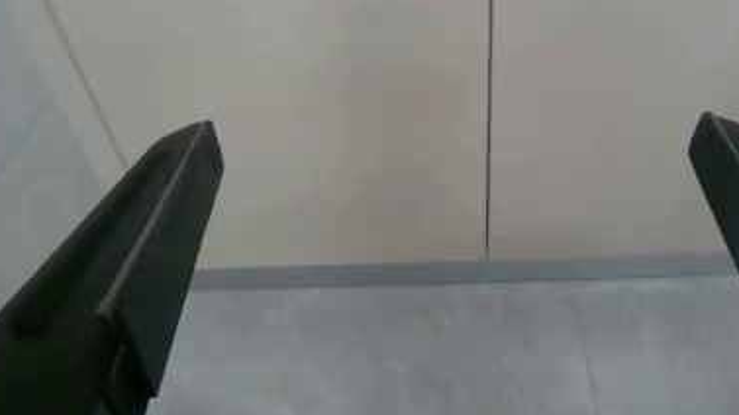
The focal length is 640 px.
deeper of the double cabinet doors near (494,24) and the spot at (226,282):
The spot at (226,282)
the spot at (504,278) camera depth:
88.7cm
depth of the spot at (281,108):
64.8cm
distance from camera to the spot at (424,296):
89.8cm
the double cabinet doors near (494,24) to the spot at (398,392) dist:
47.1cm
